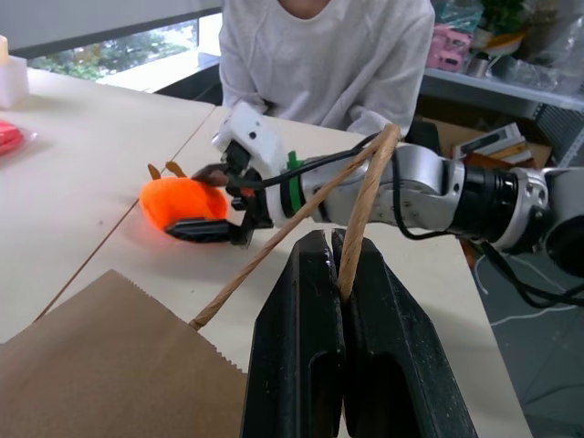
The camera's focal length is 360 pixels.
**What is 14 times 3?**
14 times 3 is 42.

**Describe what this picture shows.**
A black gripper holds the twisted handle of a brown paper bag over a pale table, while another robot arm reaches for a bright orange object and a person in a light sweatshirt sits behind it.

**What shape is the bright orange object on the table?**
It is rounded and plump, with small pieces sticking up from the top.

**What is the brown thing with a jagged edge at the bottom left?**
It is a paper bag.

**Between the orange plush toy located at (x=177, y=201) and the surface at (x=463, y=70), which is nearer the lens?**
In the comparison between the surface at (x=463, y=70) and the orange plush toy located at (x=177, y=201), the closer to the camera is the orange plush toy located at (x=177, y=201).

